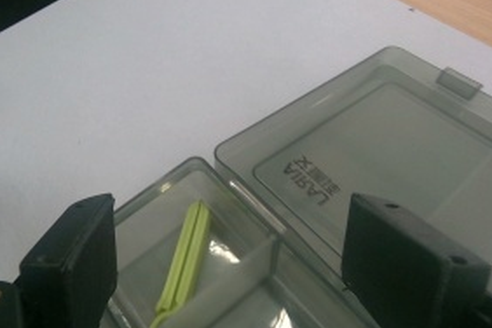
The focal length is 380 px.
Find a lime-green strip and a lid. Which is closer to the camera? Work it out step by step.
Lime-green strip: at (180, 267), depth ≈ 16.6 cm
Lid: at (402, 159), depth ≈ 19.0 cm
Depths: 16.6 < 19.0
Closer: lime-green strip
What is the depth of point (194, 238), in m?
0.172
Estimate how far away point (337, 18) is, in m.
0.247
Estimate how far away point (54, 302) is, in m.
0.069
